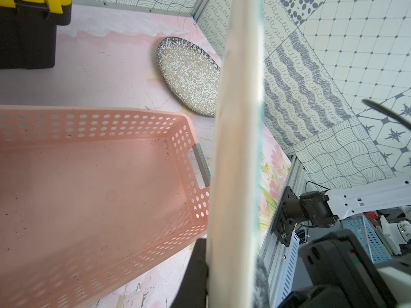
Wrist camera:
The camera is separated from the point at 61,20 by 9.4 in.
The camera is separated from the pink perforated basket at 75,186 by 10.7 in.
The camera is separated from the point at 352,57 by 21.0 in.
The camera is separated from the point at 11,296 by 8.0 in.
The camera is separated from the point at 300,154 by 30.4 in.
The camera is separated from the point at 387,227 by 40.2 in.
